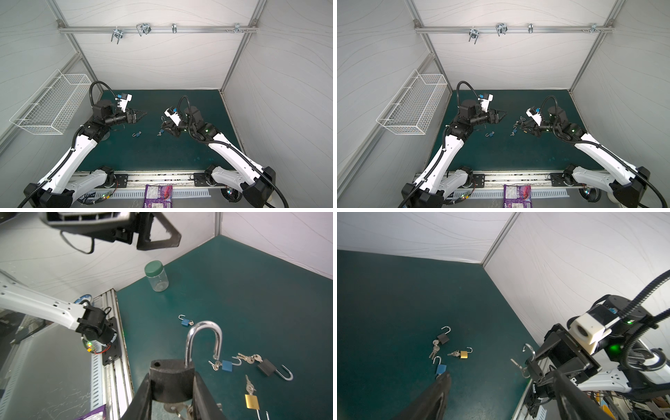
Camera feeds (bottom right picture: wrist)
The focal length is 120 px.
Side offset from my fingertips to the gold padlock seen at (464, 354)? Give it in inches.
My estimate is 5.0 in to the left.
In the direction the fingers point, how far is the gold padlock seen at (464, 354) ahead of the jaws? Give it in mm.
About 246 mm.
